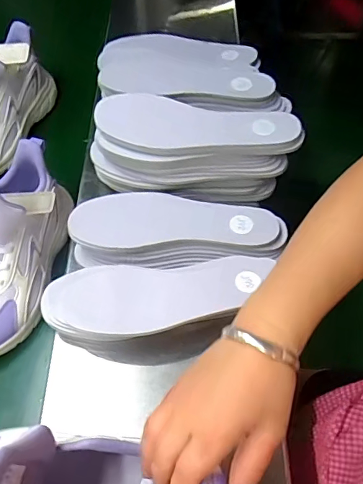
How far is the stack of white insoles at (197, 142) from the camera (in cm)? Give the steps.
Edge pixels: (93, 119), (304, 140)
Actual span ≈ 25.9 cm
Span in pixels = sqrt((304 - 93)^2 + (140 - 119)^2) = 212 px
Focal length ≈ 420 px
Depth = focal length * actual span / span in pixels = 420 * 25.9 / 212 = 51.3 cm
